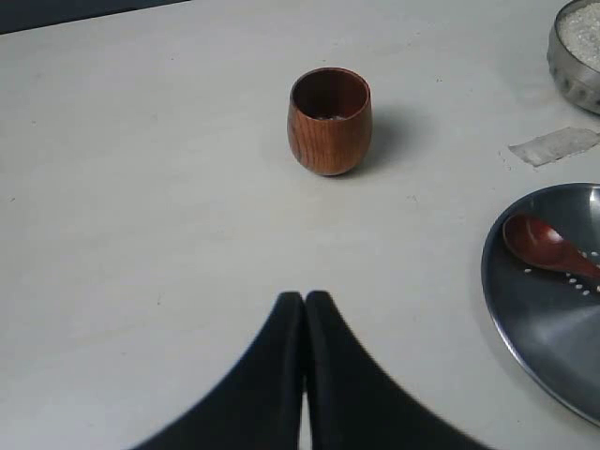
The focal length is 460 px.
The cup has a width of 0.069 metres.
